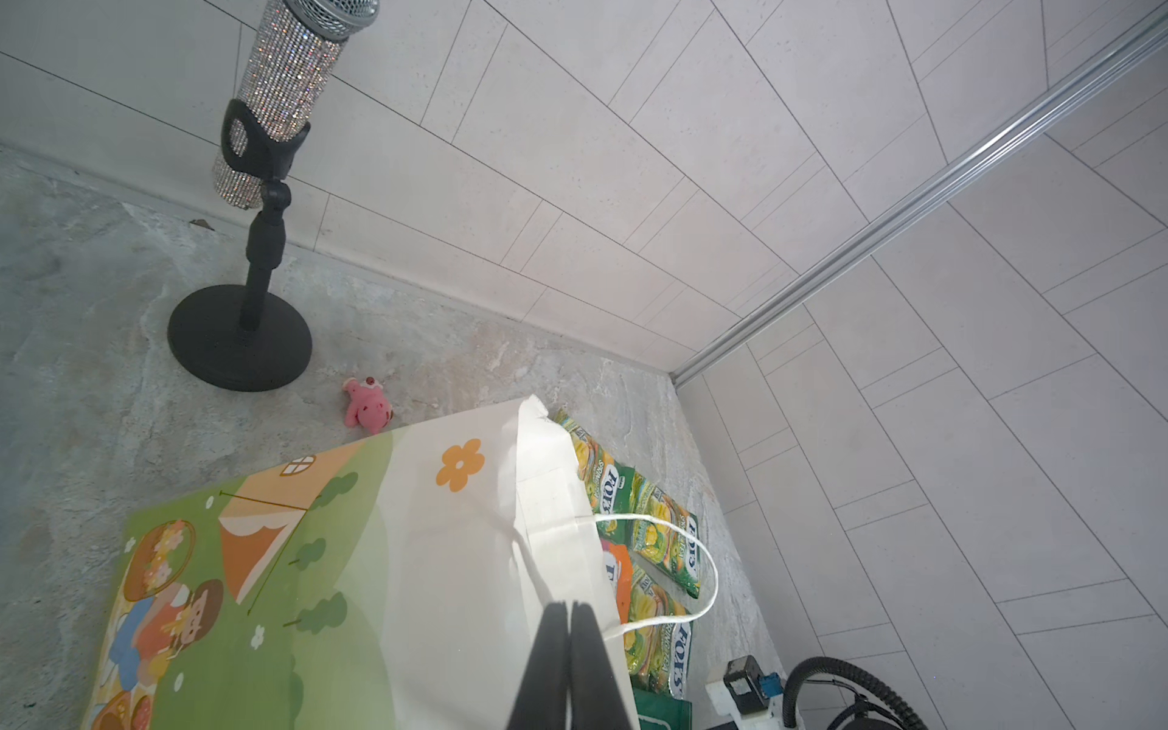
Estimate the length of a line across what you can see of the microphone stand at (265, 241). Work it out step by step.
Physical span ≈ 22.3 cm
Opposite edges: (226, 389), (294, 137)
Span in the image = √((294 − 226)² + (389 − 137)²) = 261 px
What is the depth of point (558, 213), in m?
0.580
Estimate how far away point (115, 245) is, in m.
0.383
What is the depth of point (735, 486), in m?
0.880
